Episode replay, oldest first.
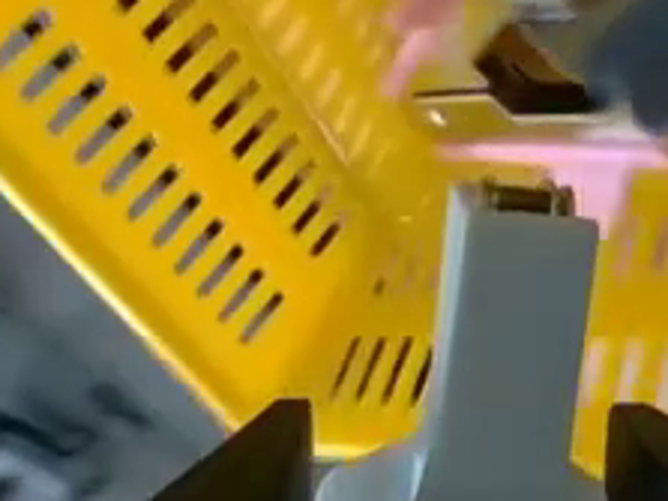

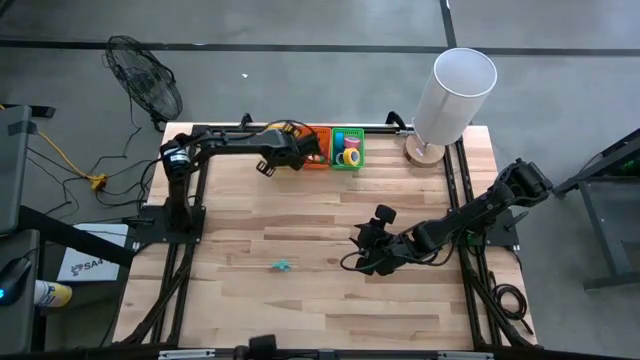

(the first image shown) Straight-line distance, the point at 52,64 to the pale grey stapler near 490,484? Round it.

11 centimeters

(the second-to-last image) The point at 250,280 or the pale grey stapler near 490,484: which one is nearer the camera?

the pale grey stapler near 490,484

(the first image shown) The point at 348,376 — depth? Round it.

19 centimeters

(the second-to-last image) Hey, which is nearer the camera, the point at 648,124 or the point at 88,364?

the point at 648,124

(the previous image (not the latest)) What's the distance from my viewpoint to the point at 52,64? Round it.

16 centimeters

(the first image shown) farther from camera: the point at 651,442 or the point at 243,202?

the point at 243,202

